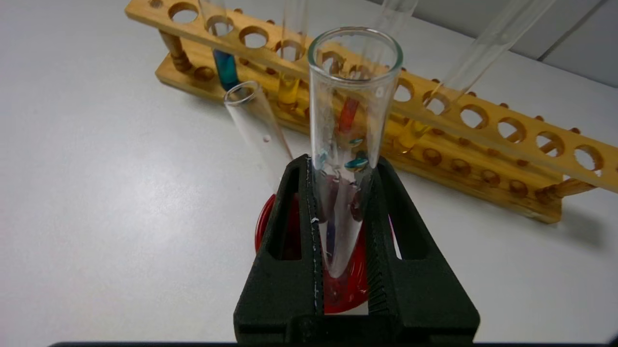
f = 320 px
**Question:** What is the distance between the surface at x=117, y=36 and the surface at x=7, y=150, measured point to point?
**Answer:** That's roughly 15.3 cm.

**Question:** Distance of the surface at x=11, y=131 relative to the surface at x=266, y=13?
**Answer:** That's roughly 28.1 cm.

**Question:** So how much further back is the surface at x=557, y=73 than the surface at x=7, y=150, then?
**Answer:** By about 11.6 cm.

